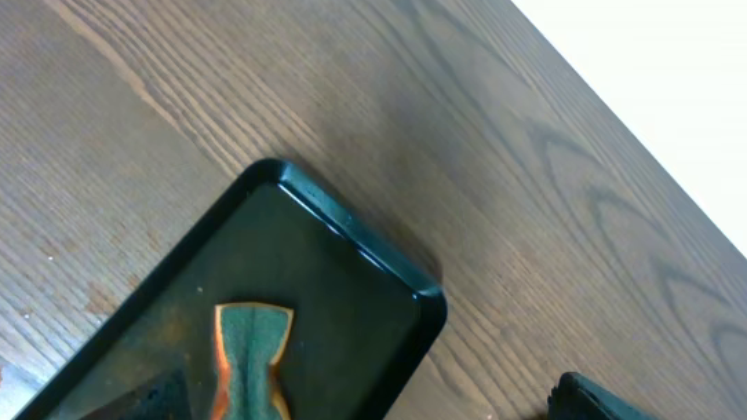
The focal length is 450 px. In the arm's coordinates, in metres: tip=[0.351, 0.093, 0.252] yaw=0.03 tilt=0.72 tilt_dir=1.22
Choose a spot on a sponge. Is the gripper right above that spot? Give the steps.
Sponge: pixel (250, 416)
Spot straight below the gripper: (262, 348)
Offset right in the picture ≈ -0.005 m
Offset up in the picture ≈ -0.046 m
Picture right, in the arm's axes = (cos(yaw), sin(yaw)) = (cos(0.03), sin(0.03)) = (1.000, 0.030)
Picture up, in the arm's axes = (-sin(yaw), cos(yaw)) = (-0.030, 1.000)
Move = offset right × picture right + offset up × picture up = -0.005 × (1.000, 0.030) + (-0.046) × (-0.030, 1.000) = (-0.004, -0.046) m
Goal = tip + move = (0.351, 0.093) + (-0.004, -0.046) = (0.347, 0.047) m
Length of the move = √((-0.004)² + (-0.046)²) = 0.046 m
Lined up (within 0.02 m)? 0.046 ≥ 0.02, so no
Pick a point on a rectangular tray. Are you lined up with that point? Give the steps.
Rectangular tray: pixel (277, 248)
Spot straight below the gripper: (262, 348)
Offset right in the picture ≈ 0.010 m
Offset up in the picture ≈ 0.076 m
Picture right, in the arm's axes = (cos(yaw), sin(yaw)) = (cos(0.03), sin(0.03)) = (1.000, 0.030)
Picture up, in the arm's axes = (-sin(yaw), cos(yaw)) = (-0.030, 1.000)
Move = offset right × picture right + offset up × picture up = 0.010 × (1.000, 0.030) + 0.076 × (-0.030, 1.000) = (0.008, 0.076) m
Goal = tip + move = (0.351, 0.093) + (0.008, 0.076) = (0.359, 0.169) m
Length of the move = √(0.008² + 0.076²) = 0.076 m
Lined up (within 0.02 m)? 0.076 ≥ 0.02, so no
